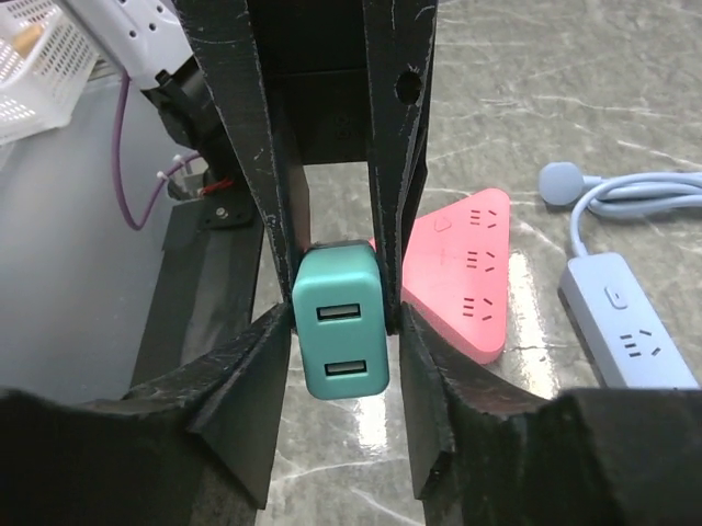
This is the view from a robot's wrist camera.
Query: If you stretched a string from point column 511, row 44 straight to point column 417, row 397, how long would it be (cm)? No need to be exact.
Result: approximately 55 cm
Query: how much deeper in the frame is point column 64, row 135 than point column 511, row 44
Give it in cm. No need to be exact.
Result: approximately 18 cm
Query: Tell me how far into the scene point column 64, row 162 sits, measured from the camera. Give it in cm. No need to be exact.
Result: approximately 65 cm
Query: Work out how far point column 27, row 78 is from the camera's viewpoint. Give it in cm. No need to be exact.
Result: approximately 64 cm
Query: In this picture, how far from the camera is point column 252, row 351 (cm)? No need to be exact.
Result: approximately 10 cm
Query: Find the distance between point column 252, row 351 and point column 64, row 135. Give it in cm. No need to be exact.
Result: approximately 78 cm
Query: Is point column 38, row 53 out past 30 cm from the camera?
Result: yes
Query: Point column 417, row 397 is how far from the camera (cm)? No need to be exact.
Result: approximately 9 cm
